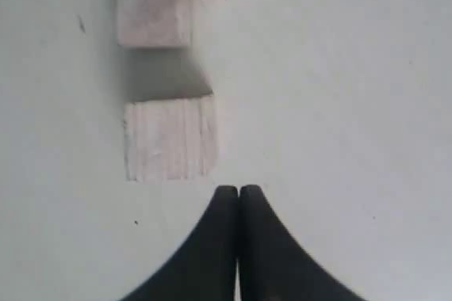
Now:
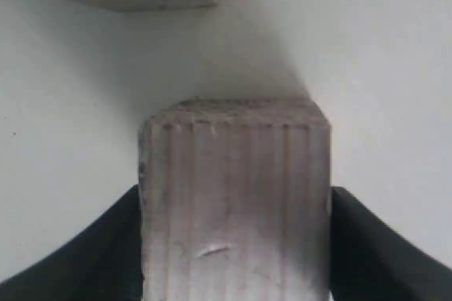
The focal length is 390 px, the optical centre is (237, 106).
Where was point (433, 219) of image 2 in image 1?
[298, 162]
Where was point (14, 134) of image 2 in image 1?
[77, 113]
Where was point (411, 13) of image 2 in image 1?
[286, 57]
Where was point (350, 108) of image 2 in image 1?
[257, 103]
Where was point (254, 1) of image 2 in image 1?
[209, 47]
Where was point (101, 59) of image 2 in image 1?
[128, 74]
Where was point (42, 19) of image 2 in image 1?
[97, 52]
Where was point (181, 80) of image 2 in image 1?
[170, 86]
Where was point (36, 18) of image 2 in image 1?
[94, 51]
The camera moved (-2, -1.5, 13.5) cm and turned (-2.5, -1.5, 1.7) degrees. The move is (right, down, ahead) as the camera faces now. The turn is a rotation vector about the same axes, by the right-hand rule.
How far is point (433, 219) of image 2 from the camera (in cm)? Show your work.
Same point in image 1: (298, 162)
Lens distortion: small
With the camera's turn undone = (298, 162) rotated by (2.5, 1.5, -1.7) degrees = (310, 143)
Shift in x = 310 − 433 = -123 px
Pixels from centre = 310 − 237 = 73 px
Depth = (focal length × move right − pixels from centre × move ahead) ÷ shift = (390 × (-2) − 73 × 13.5) ÷ (-123) = (-780 − 985.5) ÷ (-123) = -1765.5 ÷ (-123) = 14.4 cm
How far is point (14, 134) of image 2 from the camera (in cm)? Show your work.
Same point in image 1: (77, 113)
Lens distortion: small
With the camera's turn undone = (77, 113) rotated by (2.5, 1.5, -1.7) degrees = (89, 101)
Shift in x = 89 − 14 = 75 px
Pixels from centre = 89 − 237 = -148 px
Depth = (focal length × move right − pixels from centre × move ahead) ÷ shift = (390 × (-2) − (-148) × 13.5) ÷ 75 = (-780 − (-1998)) ÷ 75 = 1218 ÷ 75 = 16.2 cm
